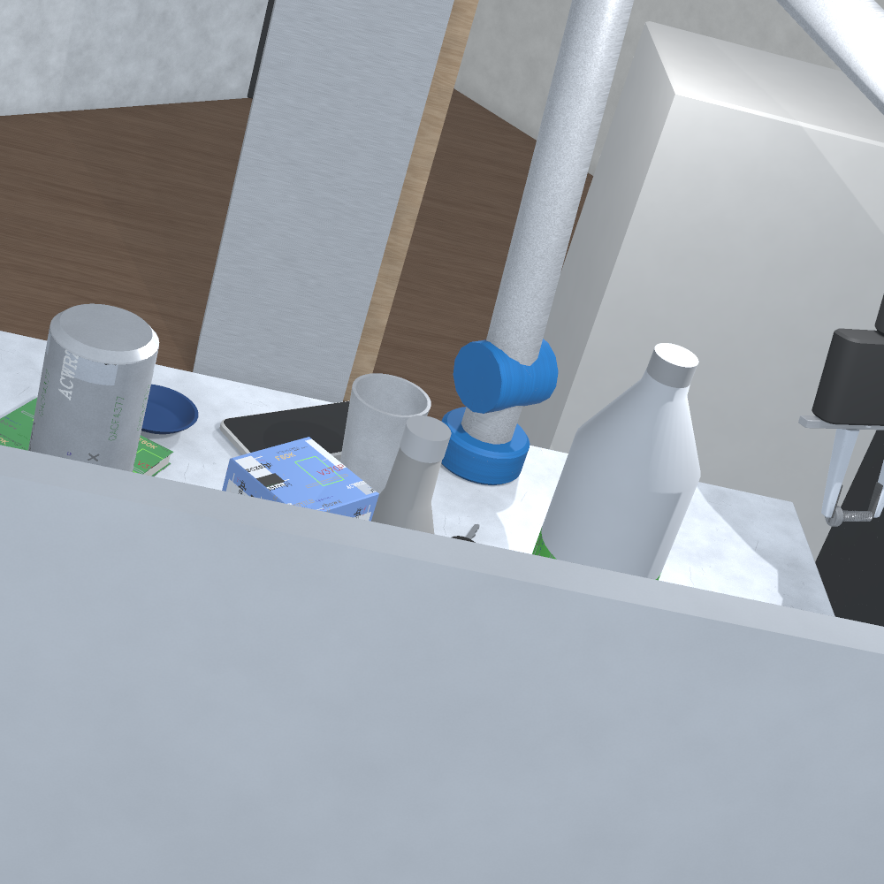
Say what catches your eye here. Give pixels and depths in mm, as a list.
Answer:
- cup (378, 424): 1393 mm

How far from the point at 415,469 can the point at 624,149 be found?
4.369ft

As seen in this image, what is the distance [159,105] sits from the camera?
4325 mm

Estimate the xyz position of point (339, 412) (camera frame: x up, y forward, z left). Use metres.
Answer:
(0.027, 1.550, 0.092)

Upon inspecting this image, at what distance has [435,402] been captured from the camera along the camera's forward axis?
342.2cm

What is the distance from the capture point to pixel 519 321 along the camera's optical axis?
57.60 inches

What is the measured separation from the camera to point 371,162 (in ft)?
9.98

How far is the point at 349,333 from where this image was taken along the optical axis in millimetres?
3218

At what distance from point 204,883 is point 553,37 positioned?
13.749ft

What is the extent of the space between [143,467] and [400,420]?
20.9 cm

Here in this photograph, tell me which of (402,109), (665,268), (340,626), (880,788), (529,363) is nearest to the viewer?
(340,626)

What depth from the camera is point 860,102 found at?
2.33 m

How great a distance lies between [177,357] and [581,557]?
224.1cm

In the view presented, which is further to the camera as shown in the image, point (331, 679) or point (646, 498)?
point (646, 498)

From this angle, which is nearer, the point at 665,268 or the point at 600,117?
the point at 600,117

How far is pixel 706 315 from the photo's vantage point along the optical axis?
2315mm

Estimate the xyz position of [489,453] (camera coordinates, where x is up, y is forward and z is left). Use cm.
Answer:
(-1.0, 150.9, -4.1)

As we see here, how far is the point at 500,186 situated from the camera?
448.0 centimetres
